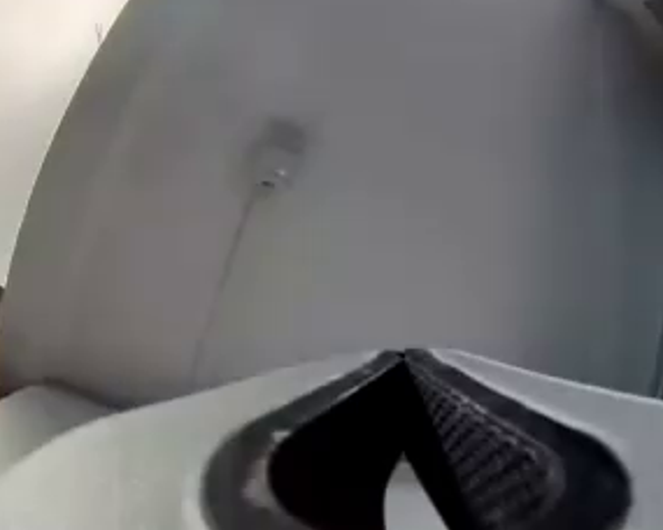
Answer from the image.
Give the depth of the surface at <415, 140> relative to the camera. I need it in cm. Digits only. 70.1
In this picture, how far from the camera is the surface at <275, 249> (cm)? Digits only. 65.4
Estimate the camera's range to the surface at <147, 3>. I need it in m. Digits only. 0.493
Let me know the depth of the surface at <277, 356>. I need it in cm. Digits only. 68.1
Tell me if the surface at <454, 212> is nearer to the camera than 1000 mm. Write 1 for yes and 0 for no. 1
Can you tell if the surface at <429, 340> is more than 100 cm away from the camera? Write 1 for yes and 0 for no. 0
